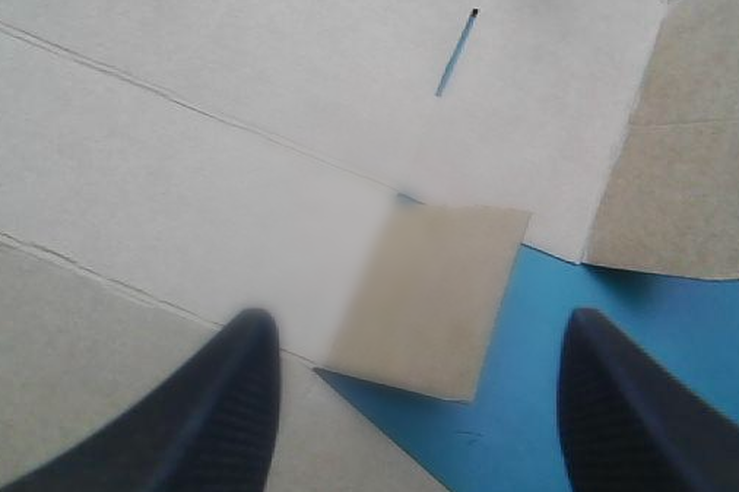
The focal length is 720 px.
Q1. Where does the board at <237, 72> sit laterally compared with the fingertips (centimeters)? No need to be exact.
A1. Best guess: 10 centimeters left.

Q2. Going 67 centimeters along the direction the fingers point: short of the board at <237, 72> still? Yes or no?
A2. no

